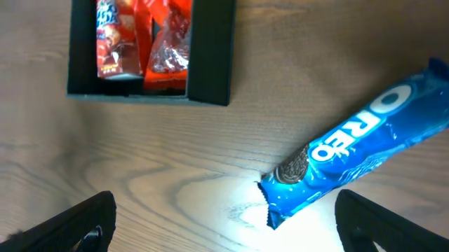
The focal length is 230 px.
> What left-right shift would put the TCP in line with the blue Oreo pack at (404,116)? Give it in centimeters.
Around 12.8 centimeters right.
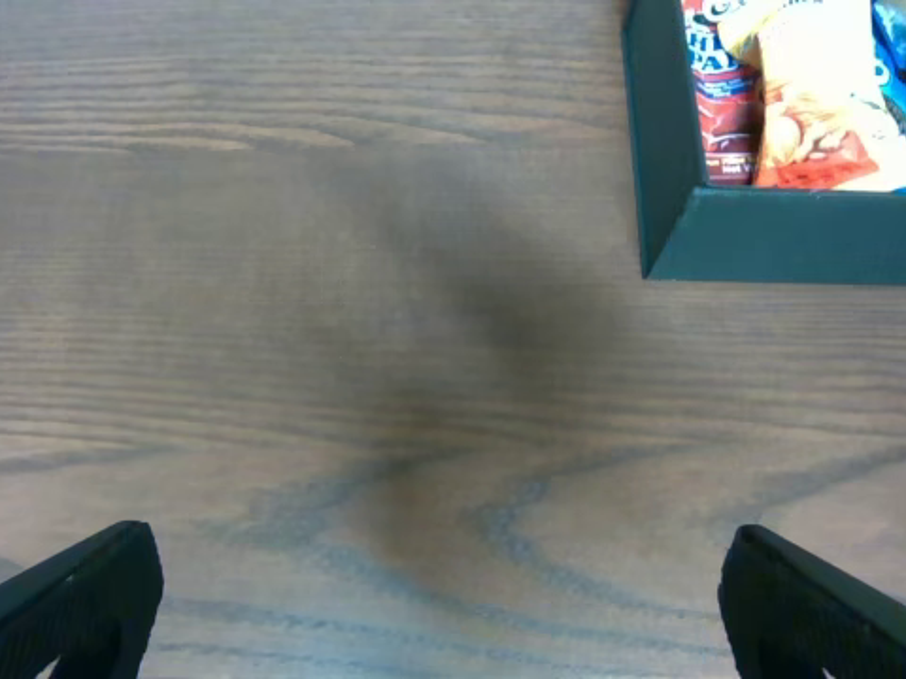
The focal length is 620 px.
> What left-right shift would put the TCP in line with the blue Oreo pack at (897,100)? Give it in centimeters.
Around 20.5 centimeters right.
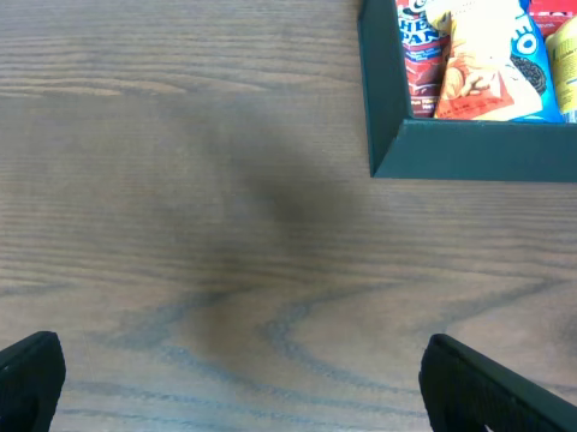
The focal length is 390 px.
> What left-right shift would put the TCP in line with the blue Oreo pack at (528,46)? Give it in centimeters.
Around 20.3 centimeters right.
